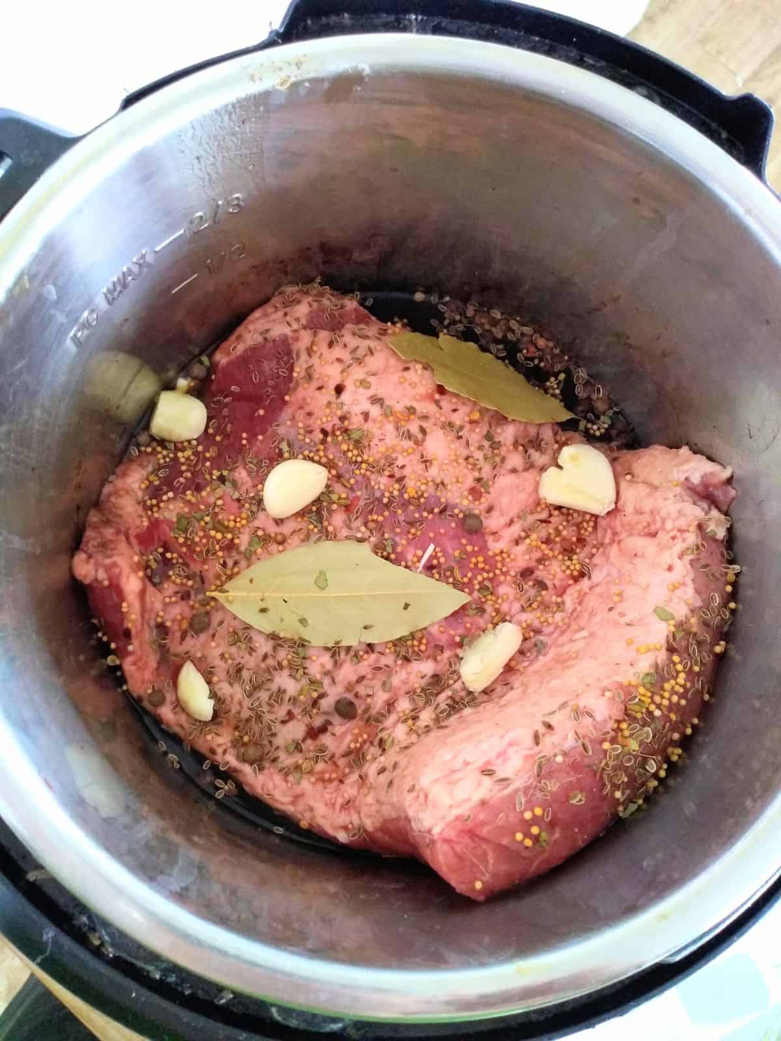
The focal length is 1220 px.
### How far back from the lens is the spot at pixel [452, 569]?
about 38.6 cm

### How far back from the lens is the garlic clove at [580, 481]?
about 38.8 cm

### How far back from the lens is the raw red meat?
about 38.1 cm

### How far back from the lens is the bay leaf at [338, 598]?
about 37.8 cm

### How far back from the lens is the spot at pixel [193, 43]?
about 42.9 cm

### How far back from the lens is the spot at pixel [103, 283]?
about 35.3 cm

